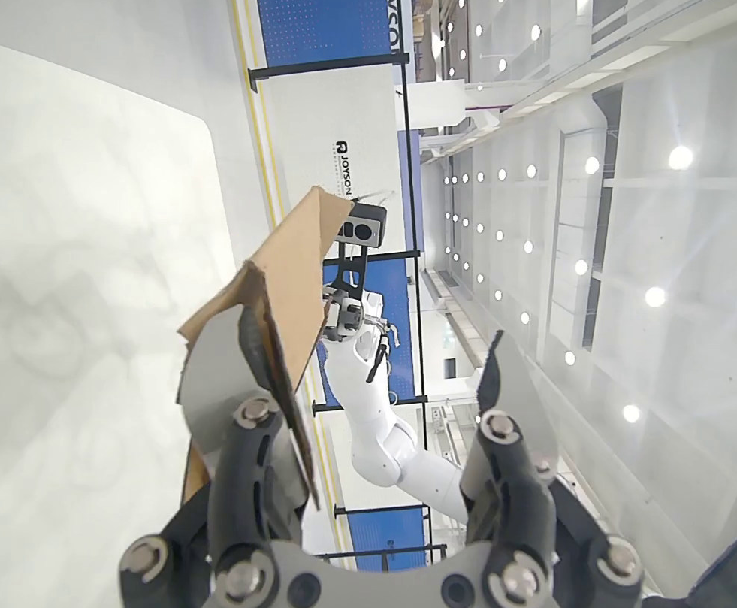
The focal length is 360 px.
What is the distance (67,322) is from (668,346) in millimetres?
5020

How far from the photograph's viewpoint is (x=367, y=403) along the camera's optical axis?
0.512 m

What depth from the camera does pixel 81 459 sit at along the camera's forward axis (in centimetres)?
30.7

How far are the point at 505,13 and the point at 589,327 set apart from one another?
529.7 cm

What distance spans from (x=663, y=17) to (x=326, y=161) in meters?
3.679

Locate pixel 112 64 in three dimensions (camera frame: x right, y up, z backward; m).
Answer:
(-0.899, 0.842, -1.302)

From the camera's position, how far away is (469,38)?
6712mm

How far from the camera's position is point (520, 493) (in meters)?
0.068

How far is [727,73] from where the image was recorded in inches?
119.96

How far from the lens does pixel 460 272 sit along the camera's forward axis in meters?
7.912

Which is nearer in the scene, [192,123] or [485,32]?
[192,123]

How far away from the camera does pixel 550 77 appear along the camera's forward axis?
5072mm

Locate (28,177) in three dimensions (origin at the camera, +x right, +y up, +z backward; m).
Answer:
(-0.273, 0.102, -0.291)

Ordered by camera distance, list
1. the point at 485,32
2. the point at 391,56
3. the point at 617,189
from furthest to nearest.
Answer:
the point at 485,32 > the point at 617,189 > the point at 391,56

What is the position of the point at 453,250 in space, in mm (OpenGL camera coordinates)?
(1853, 1159, -7911)

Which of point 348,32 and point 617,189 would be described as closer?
point 348,32

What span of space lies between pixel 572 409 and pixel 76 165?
614.3 centimetres

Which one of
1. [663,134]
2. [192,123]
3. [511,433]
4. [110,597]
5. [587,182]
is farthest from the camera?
[587,182]

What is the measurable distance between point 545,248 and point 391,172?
3.728 meters

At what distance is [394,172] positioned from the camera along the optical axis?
2987 millimetres

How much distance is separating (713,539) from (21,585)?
5.290m

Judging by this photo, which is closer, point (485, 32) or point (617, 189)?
point (617, 189)

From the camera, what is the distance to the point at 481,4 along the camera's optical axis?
6.383m
